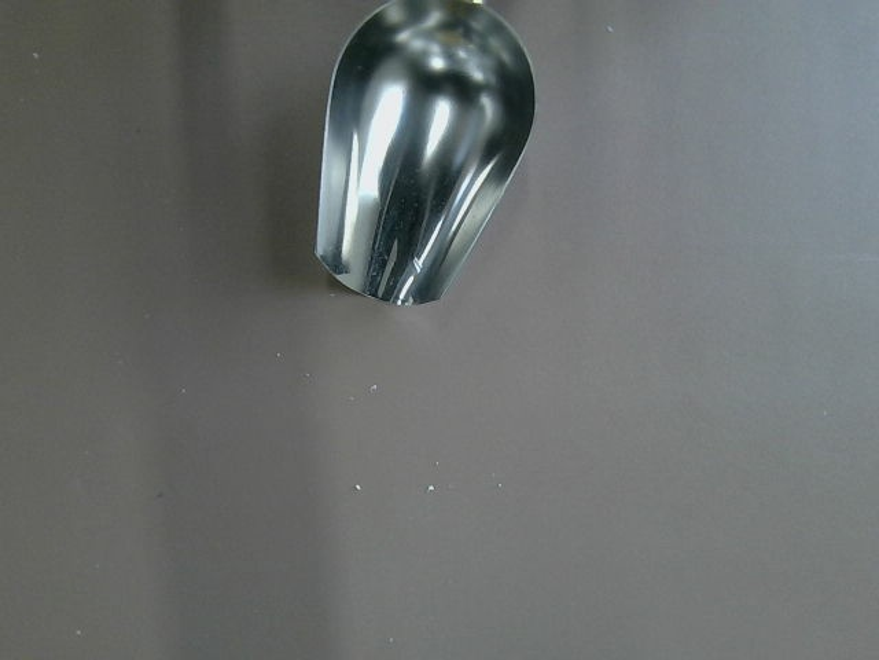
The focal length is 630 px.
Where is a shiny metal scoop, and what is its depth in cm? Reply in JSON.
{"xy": [431, 96], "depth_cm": 30.2}
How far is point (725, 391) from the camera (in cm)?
34.5
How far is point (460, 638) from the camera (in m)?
0.348
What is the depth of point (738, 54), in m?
0.336
